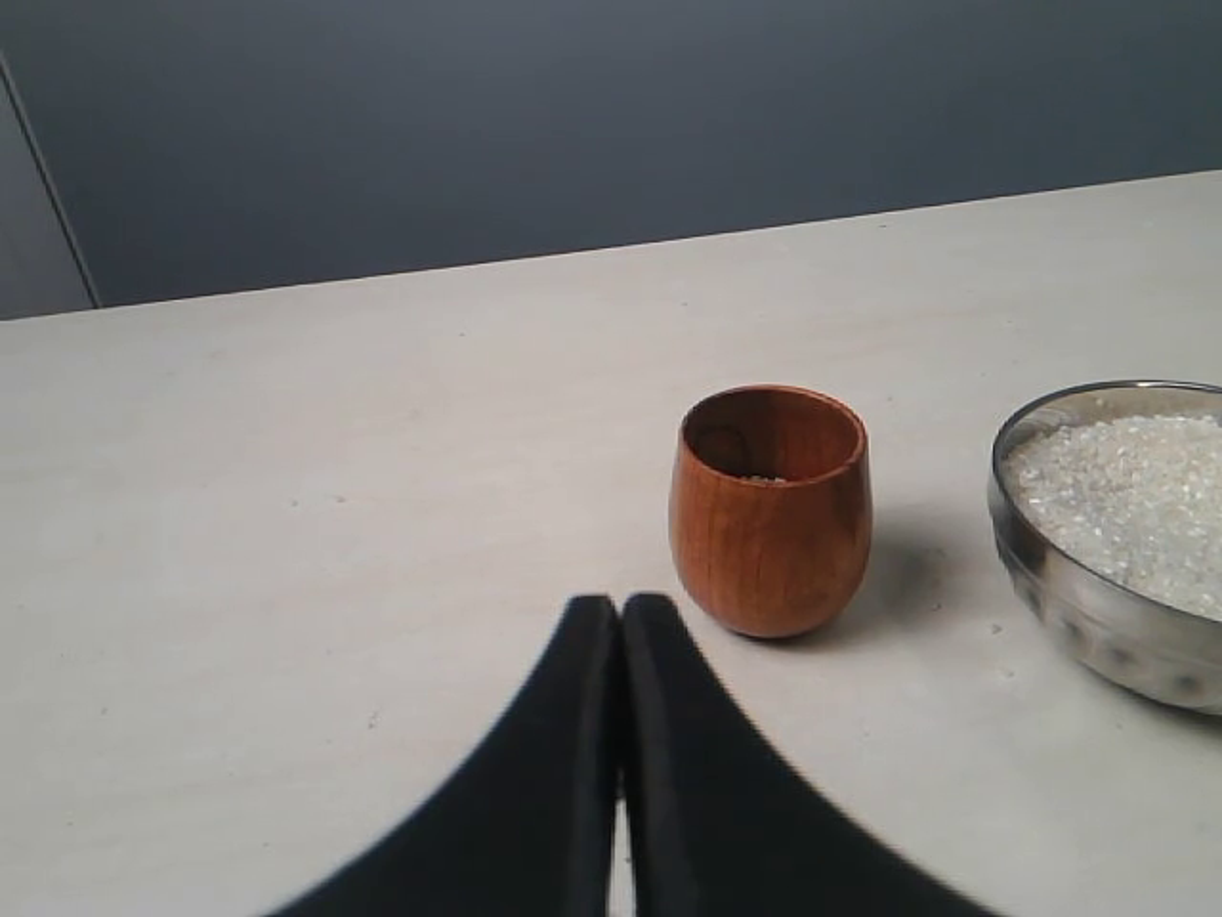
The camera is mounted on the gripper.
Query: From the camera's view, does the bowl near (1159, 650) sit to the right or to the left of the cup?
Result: Right
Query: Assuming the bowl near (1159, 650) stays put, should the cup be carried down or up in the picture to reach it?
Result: Down
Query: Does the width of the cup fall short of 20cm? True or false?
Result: True
